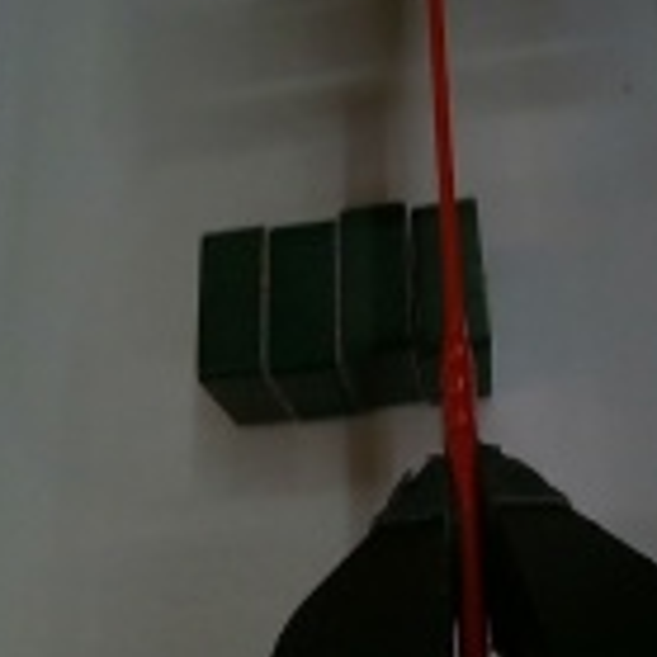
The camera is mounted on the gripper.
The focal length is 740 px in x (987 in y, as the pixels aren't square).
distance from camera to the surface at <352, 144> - 257 mm
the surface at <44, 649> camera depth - 228 mm
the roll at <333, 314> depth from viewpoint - 202 mm
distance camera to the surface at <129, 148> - 276 mm
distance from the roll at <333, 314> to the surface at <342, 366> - 11 mm
